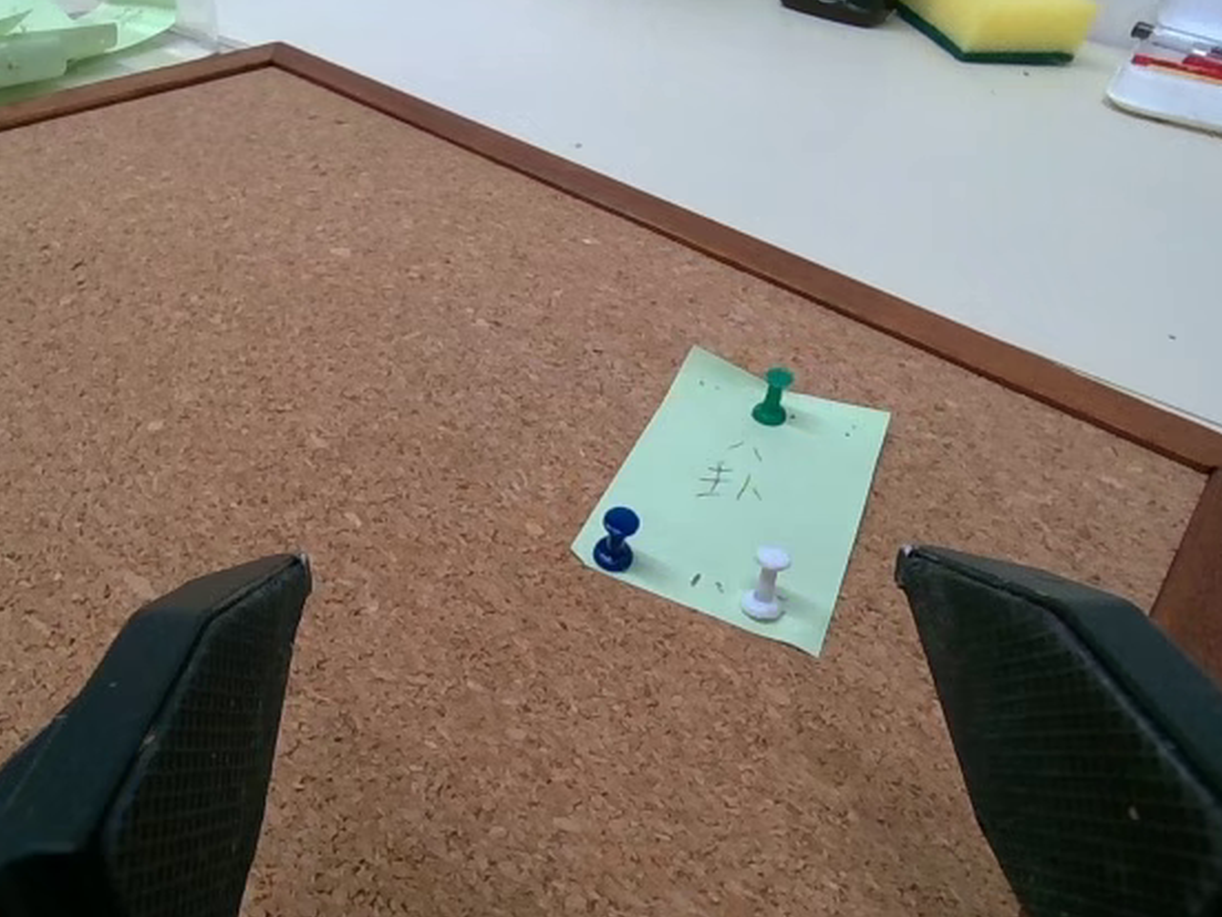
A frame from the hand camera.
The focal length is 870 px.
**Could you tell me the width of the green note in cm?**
5.1

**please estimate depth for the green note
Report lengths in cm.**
18.8

